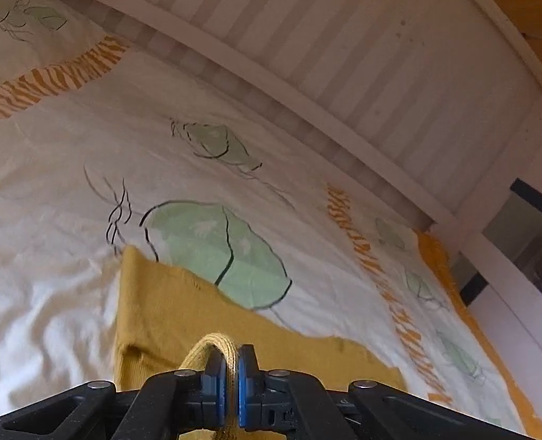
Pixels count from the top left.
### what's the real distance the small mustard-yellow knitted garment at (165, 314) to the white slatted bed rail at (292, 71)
They're about 1018 millimeters apart.

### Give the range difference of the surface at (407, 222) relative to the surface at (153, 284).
Approximately 1009 millimeters.

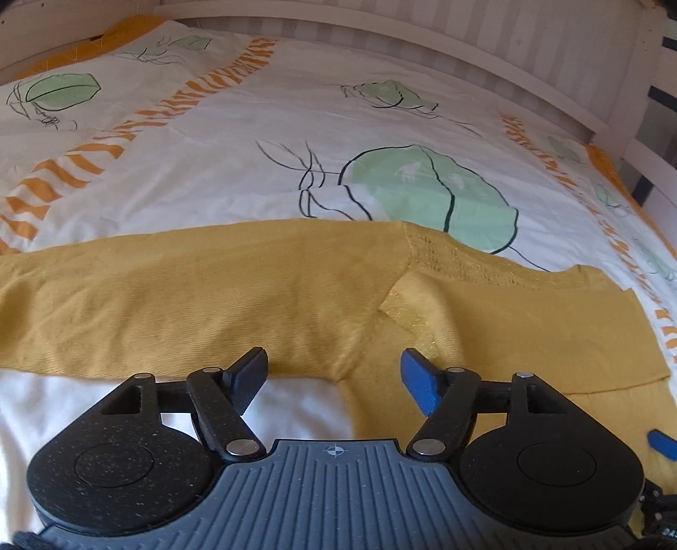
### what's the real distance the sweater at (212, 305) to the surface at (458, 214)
They're about 262 millimeters apart.

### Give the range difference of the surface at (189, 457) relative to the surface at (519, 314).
Approximately -165 millimeters.

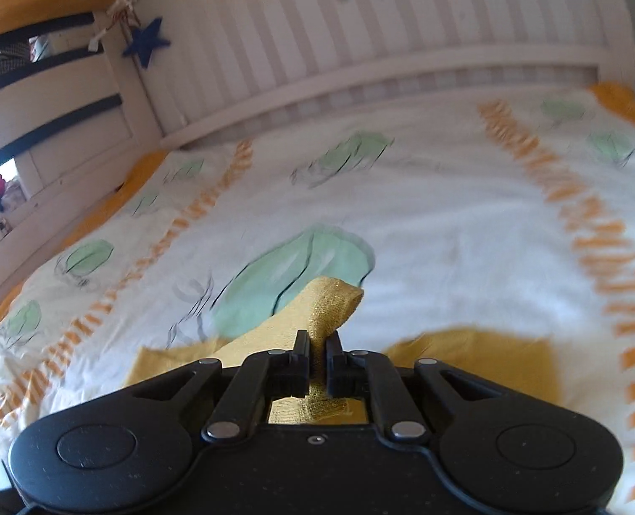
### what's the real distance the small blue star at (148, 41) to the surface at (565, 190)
They're about 1435 millimeters apart.

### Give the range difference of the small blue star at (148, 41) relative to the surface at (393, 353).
Approximately 665 millimeters.

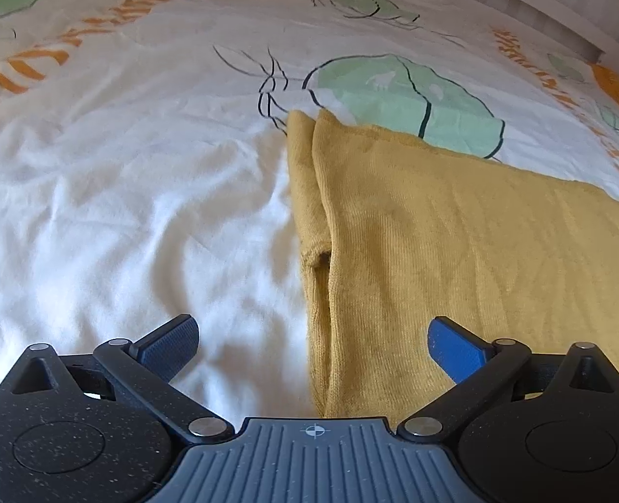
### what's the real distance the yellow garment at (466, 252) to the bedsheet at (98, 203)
They're about 210 millimeters apart.

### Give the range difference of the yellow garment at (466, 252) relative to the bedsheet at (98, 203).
Approximately 35 millimeters.

